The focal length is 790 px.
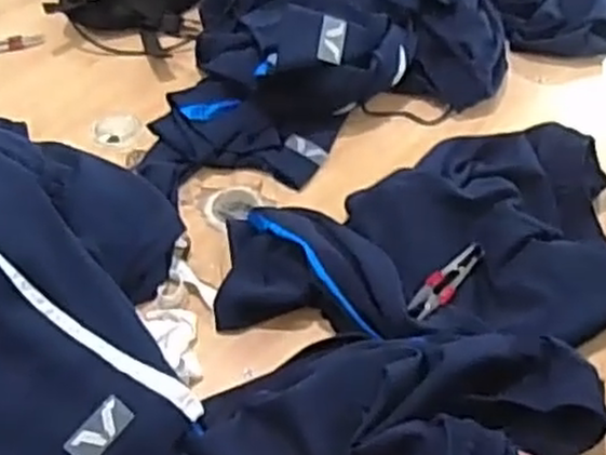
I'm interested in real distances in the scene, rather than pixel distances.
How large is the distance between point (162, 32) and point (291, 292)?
48.2cm

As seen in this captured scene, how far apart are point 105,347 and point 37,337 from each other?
2.60 inches

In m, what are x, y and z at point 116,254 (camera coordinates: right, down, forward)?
(-0.180, 0.026, 0.751)

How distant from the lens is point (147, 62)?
1035mm

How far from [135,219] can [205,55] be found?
27.6cm

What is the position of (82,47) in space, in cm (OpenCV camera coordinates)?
(-30.2, -24.7, 106.2)

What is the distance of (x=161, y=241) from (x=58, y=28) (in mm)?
465

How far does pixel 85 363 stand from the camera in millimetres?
599

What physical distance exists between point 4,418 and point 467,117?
2.188 feet

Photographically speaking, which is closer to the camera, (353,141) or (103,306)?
(103,306)

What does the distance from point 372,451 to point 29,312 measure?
294 mm

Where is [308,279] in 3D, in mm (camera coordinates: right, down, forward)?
(5, 51, 776)

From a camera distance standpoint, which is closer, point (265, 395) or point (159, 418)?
point (159, 418)

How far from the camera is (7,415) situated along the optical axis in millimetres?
553

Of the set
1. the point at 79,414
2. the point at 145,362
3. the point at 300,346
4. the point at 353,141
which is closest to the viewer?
the point at 79,414

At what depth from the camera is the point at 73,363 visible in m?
0.594

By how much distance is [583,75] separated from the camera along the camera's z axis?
1.033 meters

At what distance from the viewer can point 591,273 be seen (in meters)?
0.763

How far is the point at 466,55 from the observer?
97.1 centimetres

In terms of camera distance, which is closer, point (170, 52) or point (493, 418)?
point (493, 418)

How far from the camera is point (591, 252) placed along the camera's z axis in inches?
30.65

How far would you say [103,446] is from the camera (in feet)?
1.943

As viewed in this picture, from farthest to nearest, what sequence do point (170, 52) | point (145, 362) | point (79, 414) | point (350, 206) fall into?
1. point (170, 52)
2. point (350, 206)
3. point (145, 362)
4. point (79, 414)
